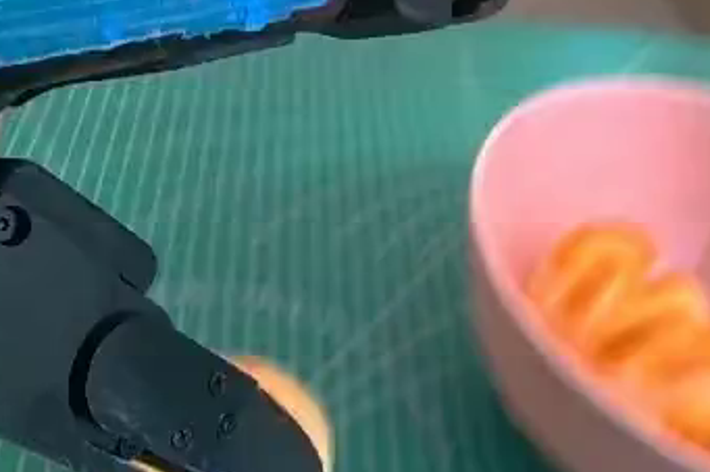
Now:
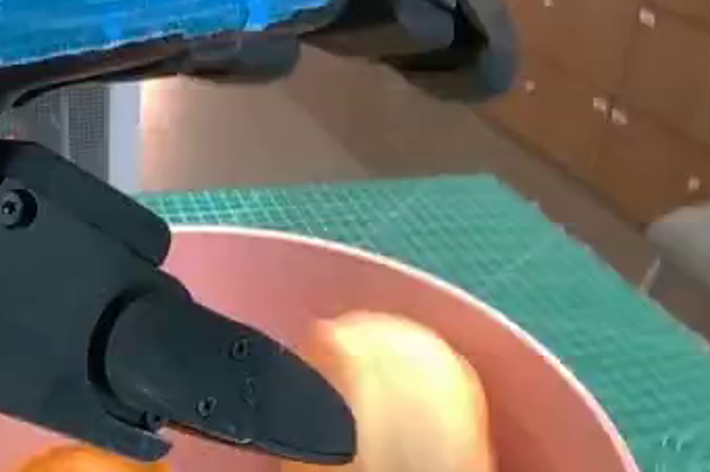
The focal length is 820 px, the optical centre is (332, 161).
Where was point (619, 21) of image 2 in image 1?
out of view
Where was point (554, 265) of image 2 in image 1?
out of view
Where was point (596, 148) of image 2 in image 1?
out of view
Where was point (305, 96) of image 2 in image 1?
out of view
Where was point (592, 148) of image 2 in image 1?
out of view
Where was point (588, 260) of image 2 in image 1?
out of view
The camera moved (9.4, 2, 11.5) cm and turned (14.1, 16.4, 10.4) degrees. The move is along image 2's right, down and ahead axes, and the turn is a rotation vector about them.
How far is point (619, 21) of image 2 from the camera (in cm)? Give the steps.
Same point in image 1: out of view, so can't triangulate
Estimated depth ≈ 205.0 cm
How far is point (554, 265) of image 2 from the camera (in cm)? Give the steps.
Same point in image 1: out of view, so can't triangulate
Estimated depth ≈ 46.8 cm
